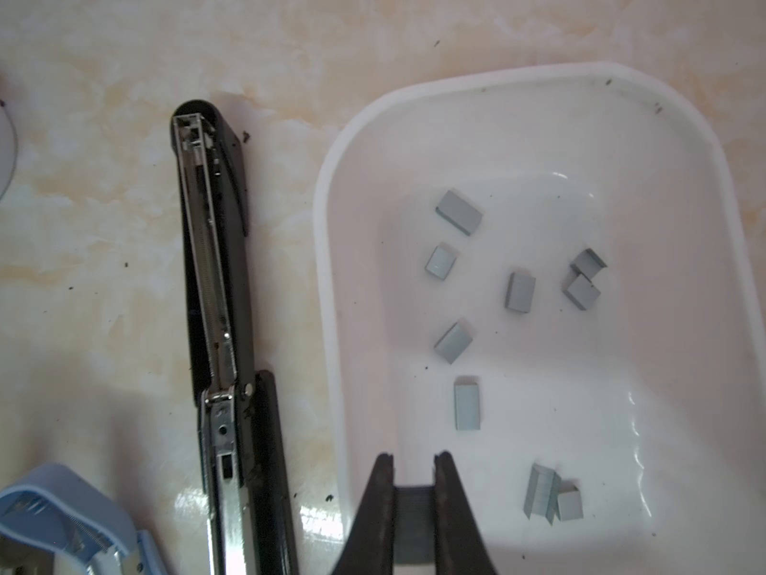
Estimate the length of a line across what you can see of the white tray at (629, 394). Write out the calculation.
Real size ~ 16.3 cm
Edges: (326, 353), (758, 310)
Size in the image = sqrt((758 - 326)**2 + (353 - 310)**2) = 434 px
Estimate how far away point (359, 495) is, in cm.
11.9
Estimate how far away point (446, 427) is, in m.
0.177
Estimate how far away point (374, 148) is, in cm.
14.0
